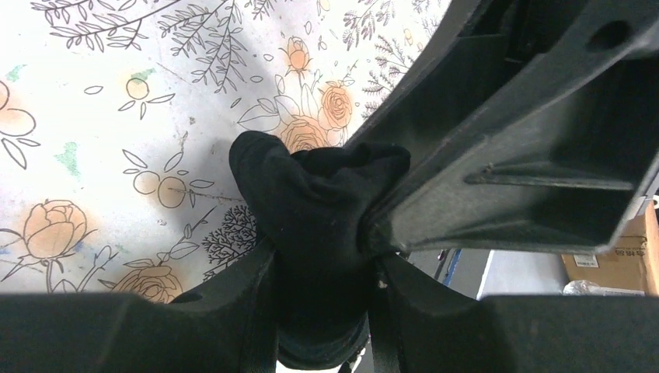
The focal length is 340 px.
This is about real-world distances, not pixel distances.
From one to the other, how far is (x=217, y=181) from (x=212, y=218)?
0.055 feet

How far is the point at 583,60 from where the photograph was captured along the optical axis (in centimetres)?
8.1

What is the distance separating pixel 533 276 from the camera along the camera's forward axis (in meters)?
0.476

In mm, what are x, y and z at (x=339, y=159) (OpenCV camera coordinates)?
(3, -11, 118)

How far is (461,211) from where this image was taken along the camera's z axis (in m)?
0.102

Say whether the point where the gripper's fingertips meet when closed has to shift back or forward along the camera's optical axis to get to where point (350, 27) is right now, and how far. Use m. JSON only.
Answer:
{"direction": "forward", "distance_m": 0.076}

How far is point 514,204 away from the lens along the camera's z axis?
0.353 ft

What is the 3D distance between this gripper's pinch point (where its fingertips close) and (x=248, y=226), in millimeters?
38

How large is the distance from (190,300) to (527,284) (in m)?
0.497

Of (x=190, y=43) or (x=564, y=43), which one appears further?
(x=190, y=43)

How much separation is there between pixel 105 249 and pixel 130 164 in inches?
1.25

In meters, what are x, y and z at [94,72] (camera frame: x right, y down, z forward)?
(-0.085, -0.042, 0.118)

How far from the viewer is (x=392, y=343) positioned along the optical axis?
0.075 m

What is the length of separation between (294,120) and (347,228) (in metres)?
0.102

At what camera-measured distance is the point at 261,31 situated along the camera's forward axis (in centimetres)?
17.2

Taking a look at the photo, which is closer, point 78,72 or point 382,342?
point 382,342

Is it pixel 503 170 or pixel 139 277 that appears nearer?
pixel 503 170

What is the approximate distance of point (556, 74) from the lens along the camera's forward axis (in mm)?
84

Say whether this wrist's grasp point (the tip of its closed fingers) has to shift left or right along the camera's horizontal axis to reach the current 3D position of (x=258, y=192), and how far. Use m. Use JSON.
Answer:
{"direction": "left", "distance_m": 0.021}

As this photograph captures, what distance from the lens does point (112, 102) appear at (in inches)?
4.79

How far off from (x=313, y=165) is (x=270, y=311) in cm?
5.0

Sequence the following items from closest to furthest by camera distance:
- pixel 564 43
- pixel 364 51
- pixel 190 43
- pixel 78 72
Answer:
pixel 564 43
pixel 78 72
pixel 190 43
pixel 364 51

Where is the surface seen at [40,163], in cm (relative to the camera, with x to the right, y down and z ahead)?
(-9.3, -0.9, 10.6)

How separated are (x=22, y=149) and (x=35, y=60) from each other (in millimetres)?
30

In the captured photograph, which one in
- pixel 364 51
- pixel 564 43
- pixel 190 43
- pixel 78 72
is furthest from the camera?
pixel 364 51

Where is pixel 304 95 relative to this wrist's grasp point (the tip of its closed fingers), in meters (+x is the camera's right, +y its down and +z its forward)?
(-0.013, -0.073, 0.041)

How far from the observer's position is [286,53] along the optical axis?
0.183 m
